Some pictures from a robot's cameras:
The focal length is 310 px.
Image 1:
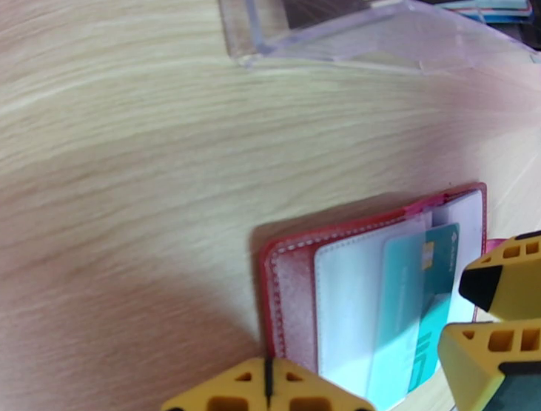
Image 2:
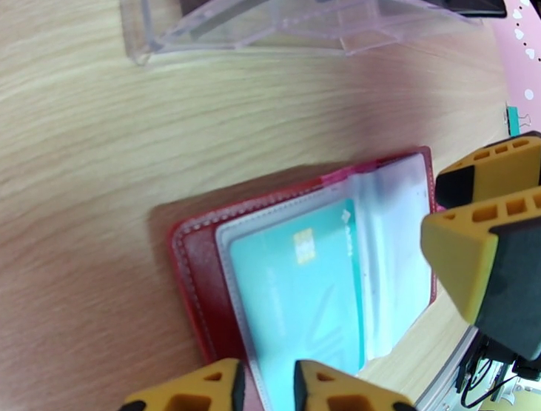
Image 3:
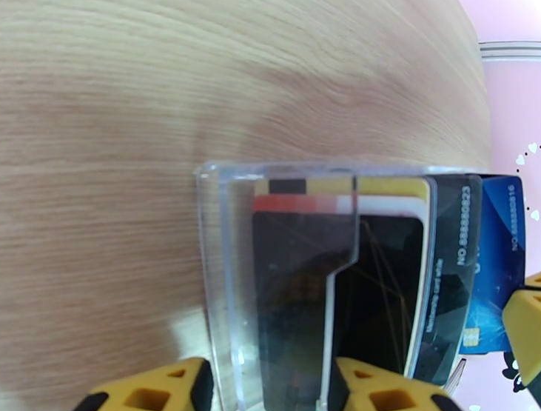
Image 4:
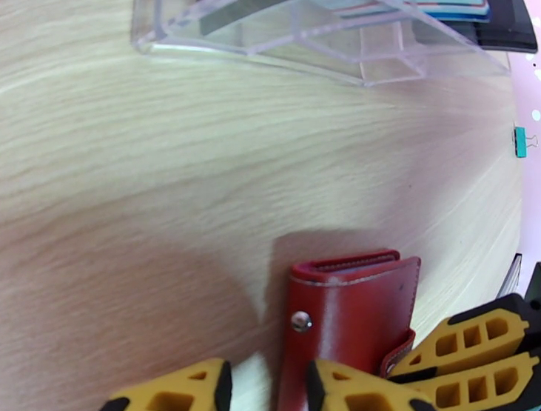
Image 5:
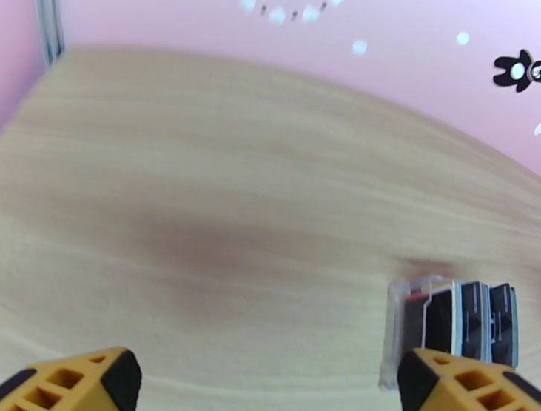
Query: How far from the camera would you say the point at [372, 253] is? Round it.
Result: 30 cm
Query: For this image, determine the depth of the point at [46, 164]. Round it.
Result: 27 cm
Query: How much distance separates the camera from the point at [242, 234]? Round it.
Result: 28 cm
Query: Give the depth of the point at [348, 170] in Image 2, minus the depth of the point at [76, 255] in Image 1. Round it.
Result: 6 cm
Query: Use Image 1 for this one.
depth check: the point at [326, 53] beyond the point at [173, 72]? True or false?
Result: true
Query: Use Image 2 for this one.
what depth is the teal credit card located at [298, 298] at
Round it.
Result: 11 cm
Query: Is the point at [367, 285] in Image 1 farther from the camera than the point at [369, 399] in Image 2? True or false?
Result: true
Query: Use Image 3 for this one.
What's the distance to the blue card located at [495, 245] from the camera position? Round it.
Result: 11 cm
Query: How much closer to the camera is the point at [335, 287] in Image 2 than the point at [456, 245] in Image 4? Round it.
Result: 8 cm
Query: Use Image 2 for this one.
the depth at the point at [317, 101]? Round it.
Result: 12 cm
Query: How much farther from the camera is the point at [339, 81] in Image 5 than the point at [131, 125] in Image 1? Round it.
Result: 39 cm
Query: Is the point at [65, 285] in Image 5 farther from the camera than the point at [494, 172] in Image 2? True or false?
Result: true
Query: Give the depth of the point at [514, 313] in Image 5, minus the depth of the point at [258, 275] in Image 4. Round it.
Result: 12 cm
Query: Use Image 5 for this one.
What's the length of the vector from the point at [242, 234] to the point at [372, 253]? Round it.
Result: 13 cm
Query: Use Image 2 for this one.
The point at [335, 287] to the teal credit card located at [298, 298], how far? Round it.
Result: 2 cm
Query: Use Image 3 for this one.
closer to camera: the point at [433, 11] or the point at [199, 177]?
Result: the point at [199, 177]
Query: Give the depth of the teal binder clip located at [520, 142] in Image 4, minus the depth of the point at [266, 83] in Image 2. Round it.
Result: 27 cm
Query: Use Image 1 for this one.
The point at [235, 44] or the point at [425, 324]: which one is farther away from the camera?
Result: the point at [425, 324]
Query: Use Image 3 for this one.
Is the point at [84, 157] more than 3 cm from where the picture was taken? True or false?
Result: true
